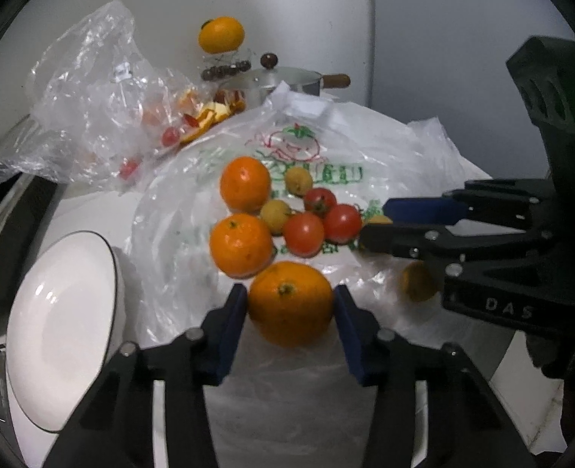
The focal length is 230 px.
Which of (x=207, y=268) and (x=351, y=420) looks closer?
(x=351, y=420)

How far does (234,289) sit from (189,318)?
45 mm

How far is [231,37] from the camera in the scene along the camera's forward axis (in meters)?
0.32

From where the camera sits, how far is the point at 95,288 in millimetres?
137

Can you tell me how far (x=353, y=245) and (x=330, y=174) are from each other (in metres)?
0.09

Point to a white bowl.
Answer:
(58, 321)

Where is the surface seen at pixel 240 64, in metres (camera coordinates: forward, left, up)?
(0.387, 0.100, 0.357)

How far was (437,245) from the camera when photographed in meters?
0.09

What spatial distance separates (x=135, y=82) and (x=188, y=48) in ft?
0.97

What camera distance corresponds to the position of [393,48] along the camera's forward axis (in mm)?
361

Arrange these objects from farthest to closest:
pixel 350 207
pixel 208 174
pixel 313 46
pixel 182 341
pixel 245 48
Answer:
pixel 313 46, pixel 245 48, pixel 208 174, pixel 350 207, pixel 182 341

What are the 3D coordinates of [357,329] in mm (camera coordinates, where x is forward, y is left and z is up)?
(82, -27, -37)

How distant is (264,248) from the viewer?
0.465 feet

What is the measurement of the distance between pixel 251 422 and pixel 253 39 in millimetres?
700

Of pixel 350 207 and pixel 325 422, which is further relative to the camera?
pixel 350 207

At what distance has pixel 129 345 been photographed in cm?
6.3

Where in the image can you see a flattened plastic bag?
(366, 147)

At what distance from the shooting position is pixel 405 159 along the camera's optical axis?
20.6 cm

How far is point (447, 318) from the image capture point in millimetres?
117
